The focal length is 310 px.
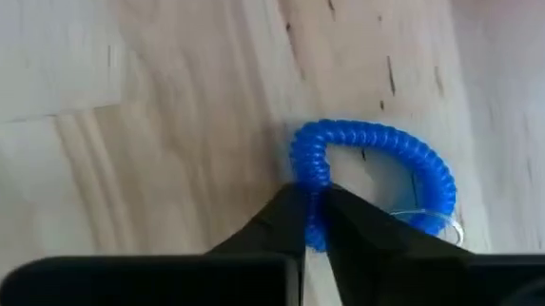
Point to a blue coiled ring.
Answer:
[378,179]

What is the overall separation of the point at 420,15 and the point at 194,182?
0.08 metres

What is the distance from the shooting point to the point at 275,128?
0.302 feet

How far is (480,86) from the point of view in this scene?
9.2 cm

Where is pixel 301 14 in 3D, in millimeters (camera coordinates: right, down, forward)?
(8, -38, 85)

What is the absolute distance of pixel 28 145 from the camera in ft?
0.28

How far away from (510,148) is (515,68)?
0.080ft

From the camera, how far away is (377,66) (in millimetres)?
89

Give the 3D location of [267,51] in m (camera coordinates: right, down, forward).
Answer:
(-0.001, -0.028, 0.087)

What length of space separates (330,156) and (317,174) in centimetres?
1.0

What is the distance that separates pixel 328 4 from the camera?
85mm

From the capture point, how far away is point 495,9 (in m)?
0.09

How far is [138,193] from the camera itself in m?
0.09

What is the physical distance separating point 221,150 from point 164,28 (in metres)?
0.04

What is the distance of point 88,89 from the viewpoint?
0.279 ft
